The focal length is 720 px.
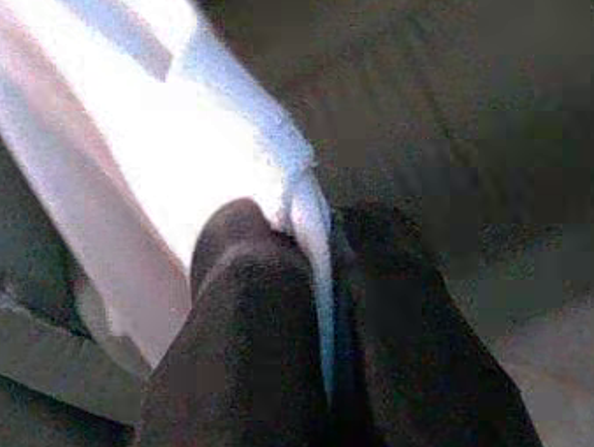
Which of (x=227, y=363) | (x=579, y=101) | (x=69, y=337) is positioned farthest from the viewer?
(x=69, y=337)

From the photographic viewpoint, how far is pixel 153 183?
0.380 ft

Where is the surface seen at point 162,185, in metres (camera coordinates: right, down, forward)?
(-0.021, -0.006, 0.113)

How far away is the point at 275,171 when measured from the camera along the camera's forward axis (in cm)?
8.2

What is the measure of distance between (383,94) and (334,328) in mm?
545

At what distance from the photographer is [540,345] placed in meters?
0.88

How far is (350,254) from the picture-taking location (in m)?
0.07

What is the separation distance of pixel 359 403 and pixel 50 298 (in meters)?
0.67

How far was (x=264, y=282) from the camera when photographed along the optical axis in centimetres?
7.0

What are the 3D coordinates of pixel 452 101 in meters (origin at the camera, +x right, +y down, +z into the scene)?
(0.121, -0.095, 0.564)

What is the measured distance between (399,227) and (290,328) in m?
0.02

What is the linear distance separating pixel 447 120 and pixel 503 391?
512 mm

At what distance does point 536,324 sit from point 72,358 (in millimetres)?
510

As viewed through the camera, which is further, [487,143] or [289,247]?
[487,143]

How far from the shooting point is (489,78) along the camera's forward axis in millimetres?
557

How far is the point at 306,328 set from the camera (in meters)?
0.07

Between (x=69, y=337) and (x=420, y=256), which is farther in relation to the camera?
(x=69, y=337)

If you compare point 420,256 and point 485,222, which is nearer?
point 420,256

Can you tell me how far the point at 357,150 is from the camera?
0.59 meters

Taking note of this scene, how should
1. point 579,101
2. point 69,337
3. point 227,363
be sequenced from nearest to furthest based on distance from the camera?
1. point 227,363
2. point 579,101
3. point 69,337

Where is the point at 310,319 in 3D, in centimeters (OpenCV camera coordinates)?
(0.1, 0.9, 6.9)

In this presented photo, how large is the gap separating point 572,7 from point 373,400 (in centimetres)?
56.0

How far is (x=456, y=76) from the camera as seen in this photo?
1.878 feet
